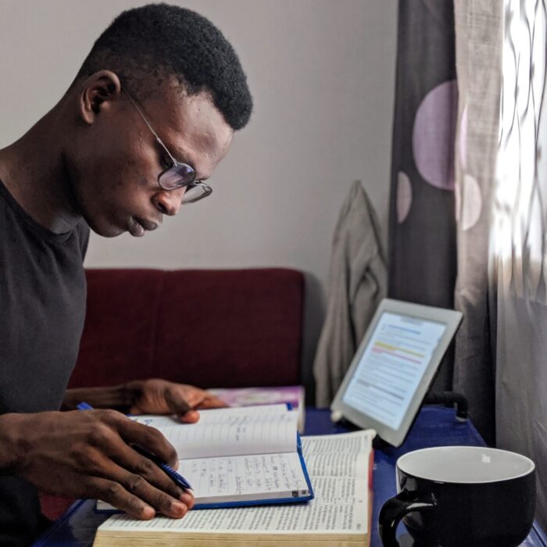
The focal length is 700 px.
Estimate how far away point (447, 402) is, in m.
1.187
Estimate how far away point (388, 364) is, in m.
1.242
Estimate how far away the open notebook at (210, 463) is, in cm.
91.7
